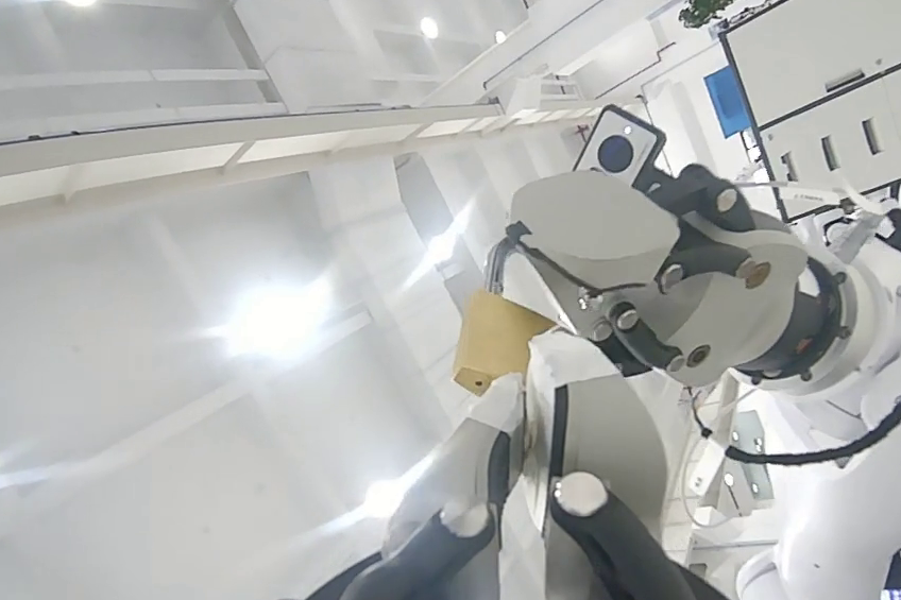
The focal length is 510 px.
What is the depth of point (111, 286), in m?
2.769
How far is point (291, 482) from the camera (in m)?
3.309
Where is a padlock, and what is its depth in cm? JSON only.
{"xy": [499, 343], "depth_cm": 16.8}
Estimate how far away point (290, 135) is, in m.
3.087
